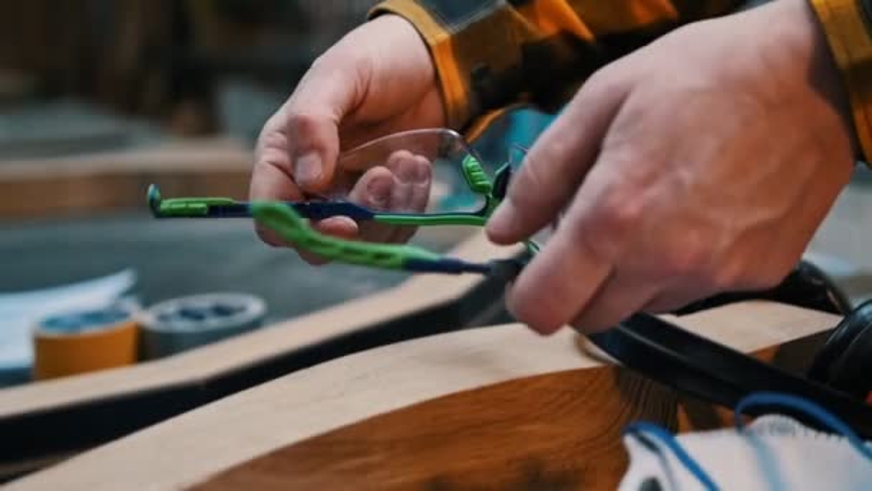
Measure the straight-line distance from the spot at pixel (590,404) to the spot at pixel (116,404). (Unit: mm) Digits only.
248
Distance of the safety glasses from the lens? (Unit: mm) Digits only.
610
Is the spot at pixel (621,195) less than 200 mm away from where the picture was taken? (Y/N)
N
